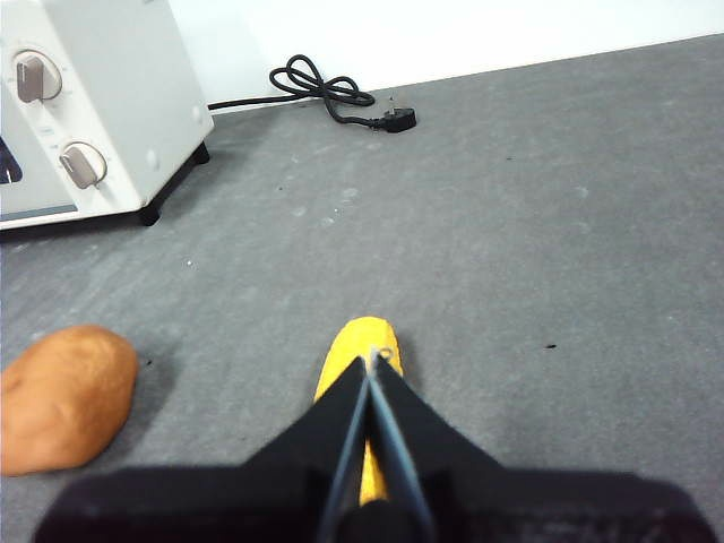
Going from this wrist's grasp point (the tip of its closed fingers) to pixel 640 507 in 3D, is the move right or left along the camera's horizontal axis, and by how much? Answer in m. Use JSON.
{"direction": "right", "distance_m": 0.028}

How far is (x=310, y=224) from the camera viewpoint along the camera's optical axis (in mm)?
444

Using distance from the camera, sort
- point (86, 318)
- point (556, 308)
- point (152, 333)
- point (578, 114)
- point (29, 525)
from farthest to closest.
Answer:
point (578, 114), point (86, 318), point (152, 333), point (556, 308), point (29, 525)

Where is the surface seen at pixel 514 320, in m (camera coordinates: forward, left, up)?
(0.304, -0.085, -0.030)

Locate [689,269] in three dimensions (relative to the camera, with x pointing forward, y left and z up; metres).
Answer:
(0.312, -0.194, 0.000)

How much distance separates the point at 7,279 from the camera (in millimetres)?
459

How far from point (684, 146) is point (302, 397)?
0.382 m

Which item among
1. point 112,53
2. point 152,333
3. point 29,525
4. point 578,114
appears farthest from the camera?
point 578,114

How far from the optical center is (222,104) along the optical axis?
29.20 inches

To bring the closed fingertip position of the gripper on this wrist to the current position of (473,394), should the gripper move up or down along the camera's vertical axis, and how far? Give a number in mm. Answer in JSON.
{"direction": "down", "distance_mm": 39}

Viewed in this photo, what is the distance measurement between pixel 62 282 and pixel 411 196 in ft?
1.013

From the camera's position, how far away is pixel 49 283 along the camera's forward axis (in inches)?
17.31

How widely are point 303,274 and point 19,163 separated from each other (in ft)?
0.925

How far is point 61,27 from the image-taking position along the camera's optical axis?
38.5 centimetres

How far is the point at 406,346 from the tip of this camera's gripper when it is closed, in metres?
0.171

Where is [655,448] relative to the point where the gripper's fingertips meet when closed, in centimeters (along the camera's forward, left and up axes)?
(9.1, -12.5, -5.2)

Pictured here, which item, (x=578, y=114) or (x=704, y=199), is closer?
(x=704, y=199)

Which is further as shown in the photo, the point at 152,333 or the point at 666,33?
the point at 666,33

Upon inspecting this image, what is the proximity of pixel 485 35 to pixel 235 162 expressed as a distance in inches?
14.49

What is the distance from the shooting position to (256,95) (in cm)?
75.3

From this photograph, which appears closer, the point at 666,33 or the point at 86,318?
the point at 86,318

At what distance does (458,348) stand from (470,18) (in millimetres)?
532

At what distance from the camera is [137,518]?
2.05 inches

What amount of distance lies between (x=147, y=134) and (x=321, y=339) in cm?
29.5

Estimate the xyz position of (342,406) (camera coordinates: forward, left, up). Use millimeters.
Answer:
(100, 6, -27)

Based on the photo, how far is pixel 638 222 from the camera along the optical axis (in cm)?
35.9

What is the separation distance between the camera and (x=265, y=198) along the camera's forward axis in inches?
19.84
